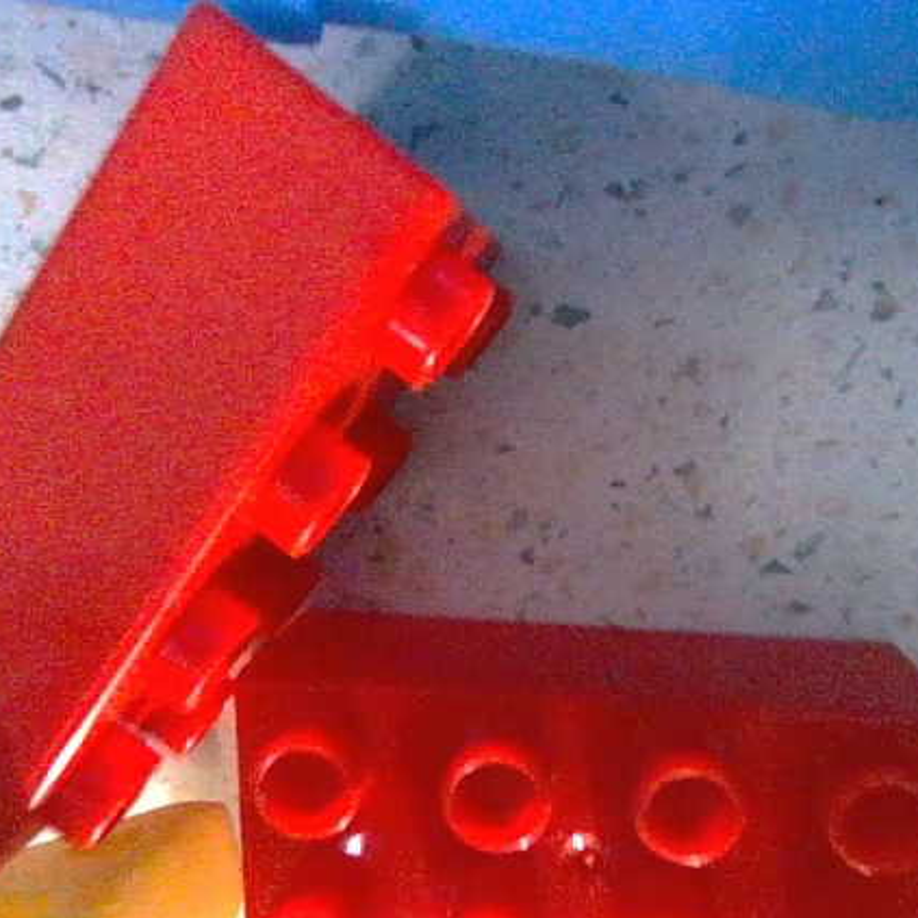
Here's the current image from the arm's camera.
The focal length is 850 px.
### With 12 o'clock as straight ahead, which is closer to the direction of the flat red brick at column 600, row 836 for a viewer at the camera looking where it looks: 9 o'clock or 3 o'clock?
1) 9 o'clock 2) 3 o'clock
2)

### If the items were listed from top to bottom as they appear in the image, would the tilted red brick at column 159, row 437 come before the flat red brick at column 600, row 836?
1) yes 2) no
1)

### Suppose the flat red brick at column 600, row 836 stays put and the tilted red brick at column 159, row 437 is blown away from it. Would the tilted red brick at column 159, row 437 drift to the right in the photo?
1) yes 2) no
2)

